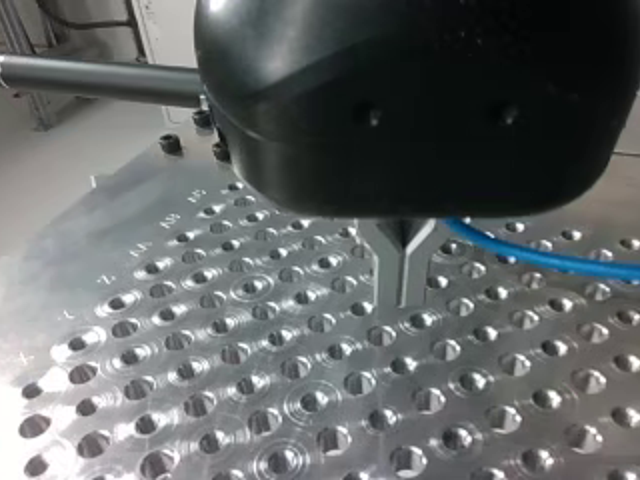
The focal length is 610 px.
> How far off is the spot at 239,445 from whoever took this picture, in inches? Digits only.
6.1
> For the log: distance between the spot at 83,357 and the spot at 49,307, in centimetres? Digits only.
3.3
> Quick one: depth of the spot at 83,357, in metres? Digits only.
0.188
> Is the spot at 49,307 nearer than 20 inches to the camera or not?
Yes.
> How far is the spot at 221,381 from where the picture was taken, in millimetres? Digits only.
176
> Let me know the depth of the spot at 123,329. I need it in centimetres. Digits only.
19.8
